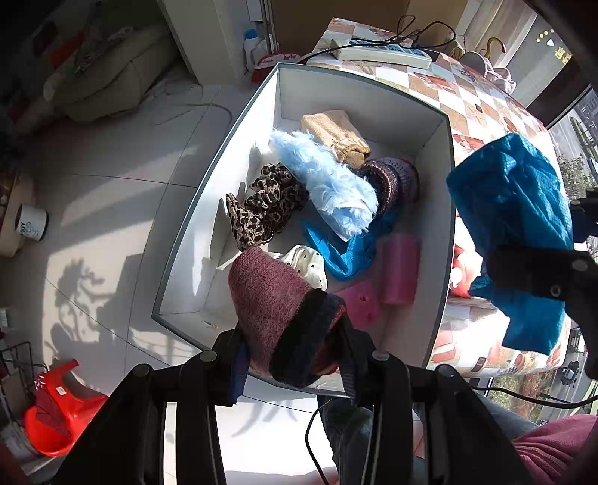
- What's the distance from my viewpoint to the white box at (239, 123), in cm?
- Maybe 17.6 centimetres.
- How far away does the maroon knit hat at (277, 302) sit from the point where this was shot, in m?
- The depth is 0.090 metres.
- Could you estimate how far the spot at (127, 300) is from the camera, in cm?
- Around 80.3 centimetres.
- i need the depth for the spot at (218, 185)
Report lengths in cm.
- It's about 18.6 centimetres away.
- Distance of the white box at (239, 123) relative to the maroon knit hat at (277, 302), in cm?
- Around 16.6 centimetres, point to point.
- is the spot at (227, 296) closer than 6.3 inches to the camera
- No.
